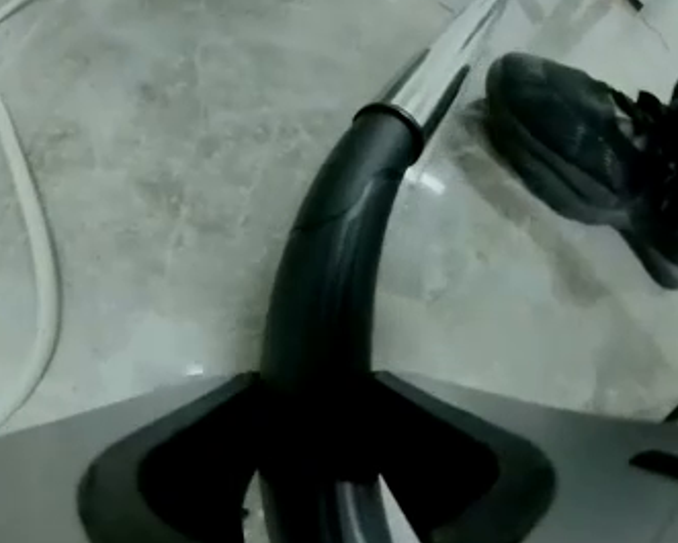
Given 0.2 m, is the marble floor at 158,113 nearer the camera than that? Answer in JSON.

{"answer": true}

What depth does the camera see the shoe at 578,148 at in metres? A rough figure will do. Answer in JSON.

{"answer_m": 0.15}

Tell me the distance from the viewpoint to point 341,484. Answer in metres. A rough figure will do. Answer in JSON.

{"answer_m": 0.09}

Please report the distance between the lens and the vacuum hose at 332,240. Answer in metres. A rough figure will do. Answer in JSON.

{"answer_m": 0.10}

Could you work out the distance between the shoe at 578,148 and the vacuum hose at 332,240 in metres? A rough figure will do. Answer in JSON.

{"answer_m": 0.16}

